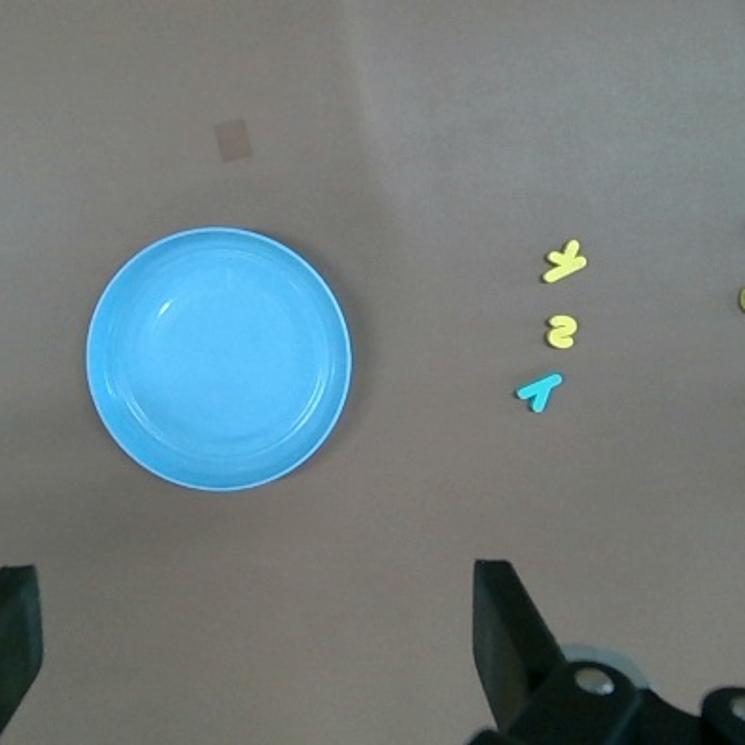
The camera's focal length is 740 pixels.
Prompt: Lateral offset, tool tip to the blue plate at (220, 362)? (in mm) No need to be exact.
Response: left: 57 mm

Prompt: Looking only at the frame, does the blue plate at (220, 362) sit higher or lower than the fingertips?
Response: higher

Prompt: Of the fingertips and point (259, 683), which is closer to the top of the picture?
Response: the fingertips

